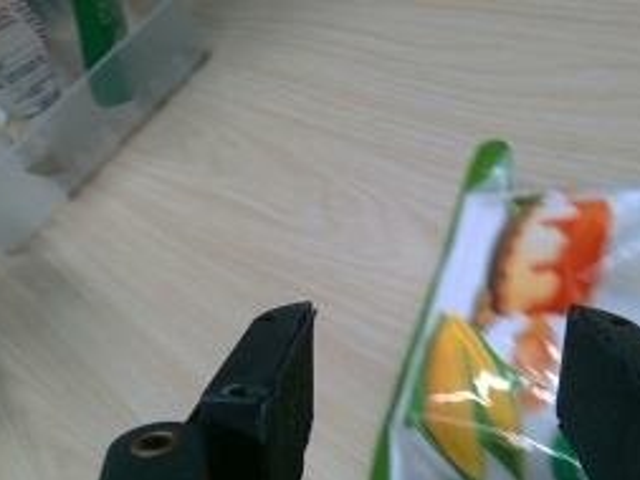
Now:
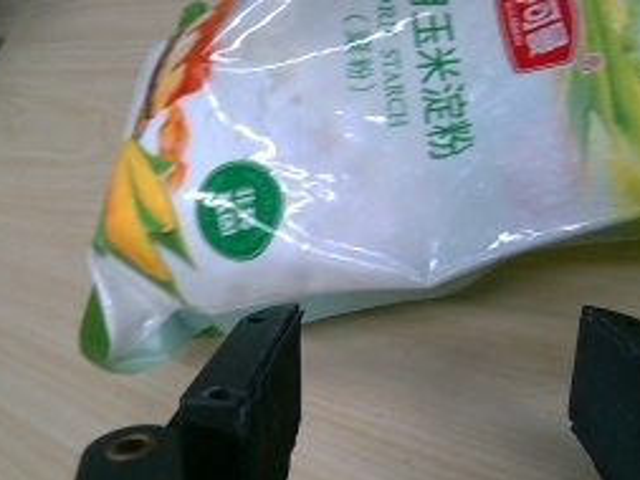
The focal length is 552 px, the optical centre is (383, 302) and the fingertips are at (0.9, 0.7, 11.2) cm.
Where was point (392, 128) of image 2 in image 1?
out of view
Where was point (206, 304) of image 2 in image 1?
out of view
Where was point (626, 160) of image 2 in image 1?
out of view
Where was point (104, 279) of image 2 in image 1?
[400, 447]
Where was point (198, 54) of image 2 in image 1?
[575, 270]
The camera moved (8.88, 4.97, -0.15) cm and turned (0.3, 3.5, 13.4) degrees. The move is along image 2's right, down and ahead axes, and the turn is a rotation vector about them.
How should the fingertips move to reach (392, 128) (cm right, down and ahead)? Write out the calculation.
In image 1: out of view, so can't triangulate
Depth by eye ≈ 13.8 cm
Right of the camera = (x − centre x) × depth / focal length = (392 − 383) × 13.8 / 552 = 0.2 cm
Down from the camera = (y − centre y) × depth / focal length = (128 − 302) × 13.8 / 552 = -4.4 cm
From the fingertips = (right, down, depth) − fingertips = (0.2, -4.4, 13.8) − (0.9, 0.7, 11.2) = (-0.7, -5.1, 2.6) cm
Would the fingertips close on that exact spot? no
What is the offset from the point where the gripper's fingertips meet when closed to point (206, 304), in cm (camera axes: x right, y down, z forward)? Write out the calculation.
In image 1: out of view, so can't triangulate
Depth by eye ≈ 15.2 cm
Right of the camera = (x − centre x) × depth / focal length = (206 − 383) × 15.2 / 552 = -4.9 cm
Down from the camera = (y − centre y) × depth / focal length = (304 − 302) × 15.2 / 552 = 0.1 cm
From the fingertips = (right, down, depth) − fingertips = (-4.9, 0.1, 15.2) − (0.9, 0.7, 11.2) = (-5.8, -0.6, 4.0) cm
Would the fingertips close on that exact spot? no
